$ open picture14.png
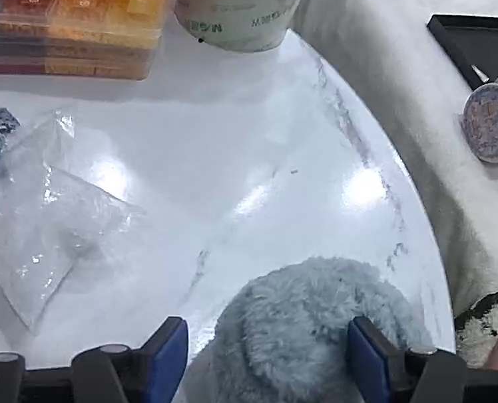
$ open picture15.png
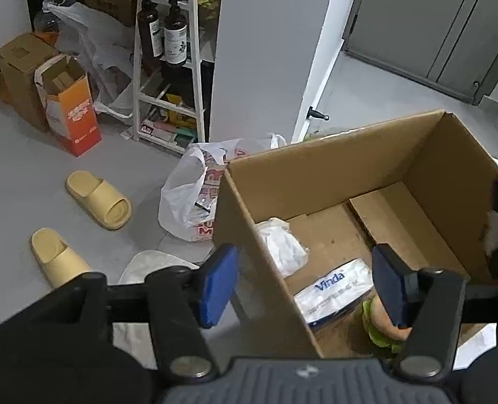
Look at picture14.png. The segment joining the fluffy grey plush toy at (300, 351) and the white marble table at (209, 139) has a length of 16.3 cm.
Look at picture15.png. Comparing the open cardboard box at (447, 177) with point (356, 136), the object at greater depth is the open cardboard box at (447, 177).
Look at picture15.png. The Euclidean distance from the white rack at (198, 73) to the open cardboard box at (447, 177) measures 80.2 cm.
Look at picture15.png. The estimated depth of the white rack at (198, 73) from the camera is 98.1 cm.
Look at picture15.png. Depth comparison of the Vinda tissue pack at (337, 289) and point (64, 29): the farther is point (64, 29).
